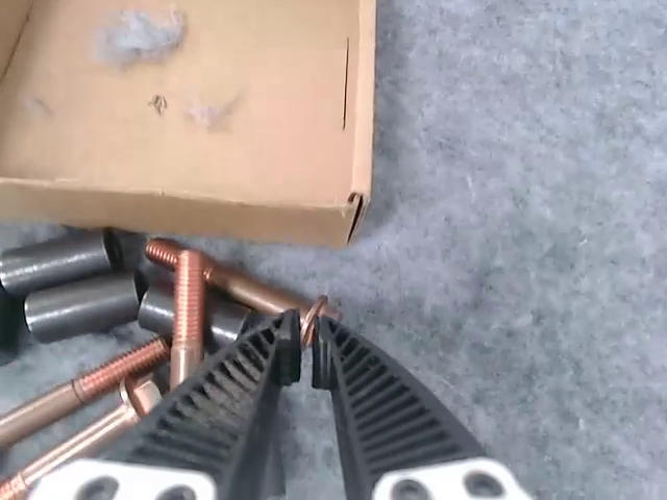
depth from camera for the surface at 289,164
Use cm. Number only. 19.7
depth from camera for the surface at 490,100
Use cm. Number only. 21.0
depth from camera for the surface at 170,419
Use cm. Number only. 8.7
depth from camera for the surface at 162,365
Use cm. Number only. 16.6
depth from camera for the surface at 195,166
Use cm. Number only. 19.6
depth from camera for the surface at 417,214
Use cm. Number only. 19.1
